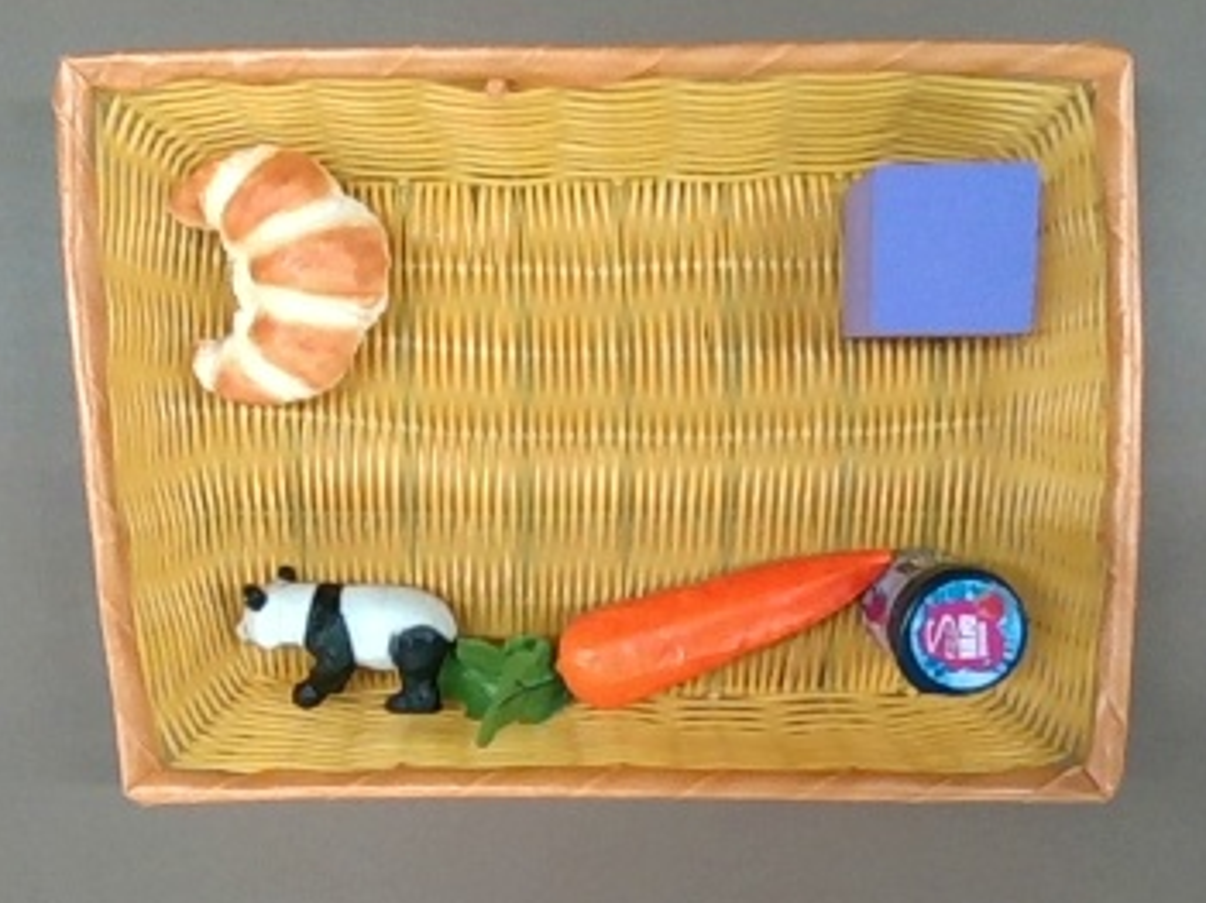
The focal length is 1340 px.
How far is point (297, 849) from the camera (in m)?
0.591
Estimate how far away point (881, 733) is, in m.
0.547
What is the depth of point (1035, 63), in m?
0.479
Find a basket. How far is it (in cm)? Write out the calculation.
Location: (603, 399)
Opposite edges: (85, 425), (1140, 421)
Span in the image = sqrt((1140 - 85)^2 + (425 - 421)^2) = 1055 px
Physical span ≈ 39.6 cm
Distance from the camera = focal length * physical span / span in the image = 1340 * 39.6 / 1055 = 50.3 cm
